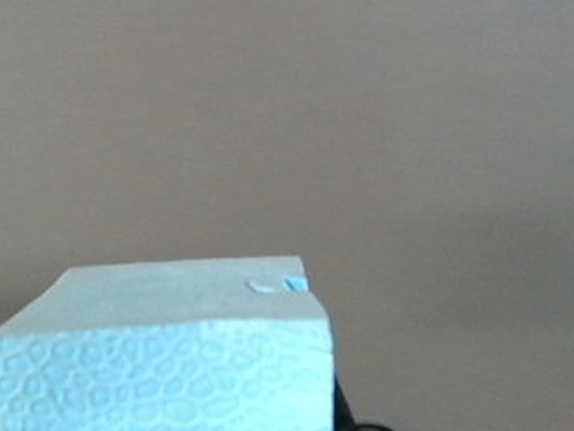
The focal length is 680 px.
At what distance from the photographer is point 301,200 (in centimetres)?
39.2

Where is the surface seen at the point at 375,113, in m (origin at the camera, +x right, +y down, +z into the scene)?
(0.049, -0.058, 0.385)

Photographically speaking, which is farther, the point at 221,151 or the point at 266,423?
the point at 221,151

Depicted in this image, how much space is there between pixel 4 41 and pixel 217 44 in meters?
0.121

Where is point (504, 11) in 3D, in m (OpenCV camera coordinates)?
(0.120, -0.113, 0.380)

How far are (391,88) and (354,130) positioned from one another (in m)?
0.031

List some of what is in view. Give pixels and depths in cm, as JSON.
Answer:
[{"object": "blue block", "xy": [158, 367], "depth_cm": 11.5}]

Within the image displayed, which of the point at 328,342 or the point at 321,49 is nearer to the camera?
the point at 328,342

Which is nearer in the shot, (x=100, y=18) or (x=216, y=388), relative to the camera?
(x=216, y=388)

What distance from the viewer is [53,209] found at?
0.381m

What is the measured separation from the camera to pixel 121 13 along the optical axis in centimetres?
36.2

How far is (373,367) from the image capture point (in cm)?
41.7

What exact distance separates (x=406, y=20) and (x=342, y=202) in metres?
0.108

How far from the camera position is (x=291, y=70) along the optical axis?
0.376 meters

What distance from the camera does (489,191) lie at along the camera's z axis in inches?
15.77

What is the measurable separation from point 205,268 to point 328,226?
0.757ft

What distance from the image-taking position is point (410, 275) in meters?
0.407

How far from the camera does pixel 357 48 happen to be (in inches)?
14.84
